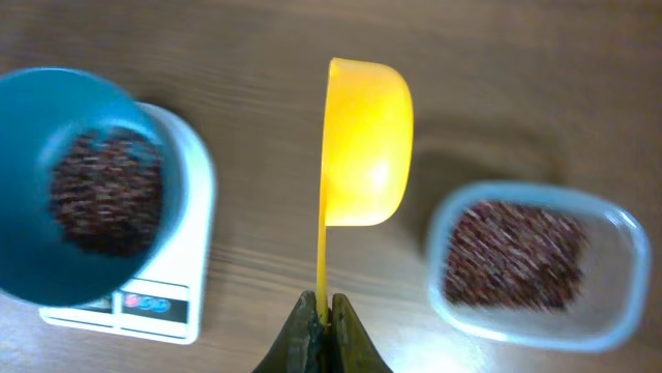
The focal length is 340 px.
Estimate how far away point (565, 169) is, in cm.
32.5
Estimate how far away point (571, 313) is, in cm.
28.7
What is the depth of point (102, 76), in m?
0.33
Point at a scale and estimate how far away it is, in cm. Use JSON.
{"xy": [150, 310], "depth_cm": 32.0}
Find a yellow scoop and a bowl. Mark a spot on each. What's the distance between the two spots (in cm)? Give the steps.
Yellow scoop: at (368, 117), depth ~ 11.0 cm
Bowl: at (590, 330), depth ~ 26.5 cm
Gap across the image ~ 23.8 cm
Depth gap = 26.5 - 11.0 = 15.5 cm
Total distance = sqrt(gap across the image**2 + depth gap**2) = sqrt(23.8**2 + 15.5**2) = 28.4 cm
